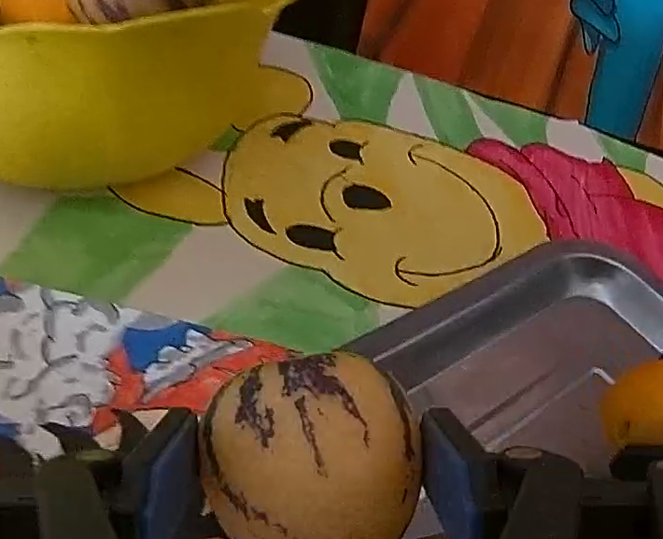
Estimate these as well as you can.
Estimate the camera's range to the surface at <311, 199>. The surface at <311, 199> sits about 329 mm away.
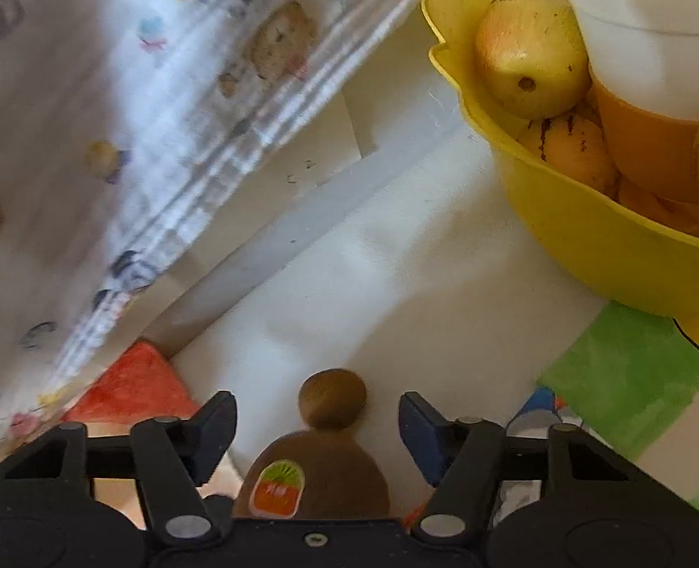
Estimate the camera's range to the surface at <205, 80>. The surface at <205, 80> sits about 128 mm away.
